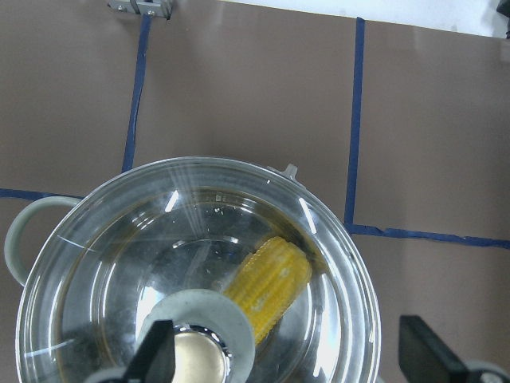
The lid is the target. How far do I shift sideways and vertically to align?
89 mm to the left and 6 mm up
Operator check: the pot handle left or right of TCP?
left
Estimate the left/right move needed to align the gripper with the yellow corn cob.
2 mm to the left
